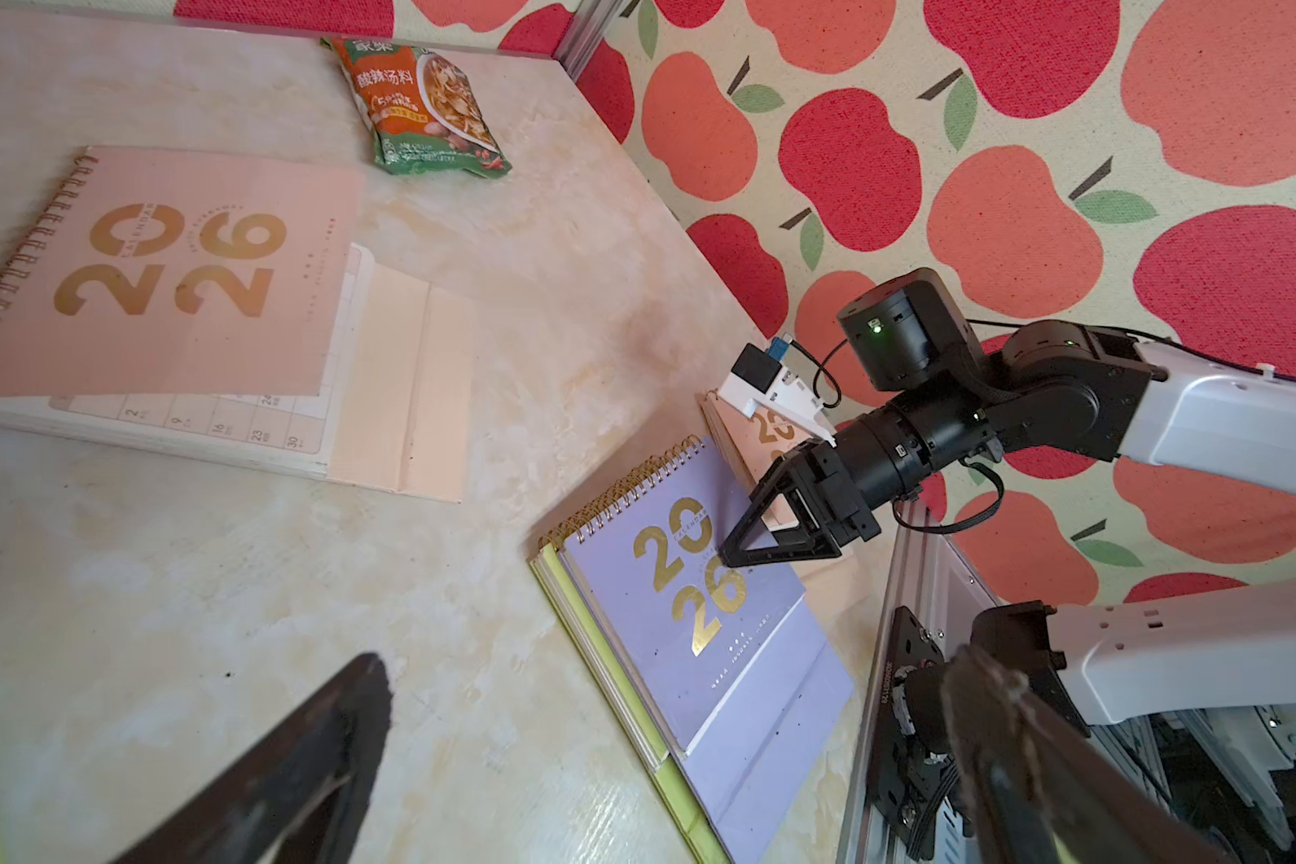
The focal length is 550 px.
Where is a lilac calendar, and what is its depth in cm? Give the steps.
Location: (692, 614)
Opposite edges: (635, 496), (743, 673)
Apparent size = sqrt((743 - 635)^2 + (673 - 496)^2) = 207 px
Physical size: about 13.3 cm
Distance = focal length * physical size / apparent size = 550 * 13.3 / 207 = 35.3 cm
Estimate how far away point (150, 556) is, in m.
0.23
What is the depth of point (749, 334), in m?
0.68
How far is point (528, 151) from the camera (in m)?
0.56
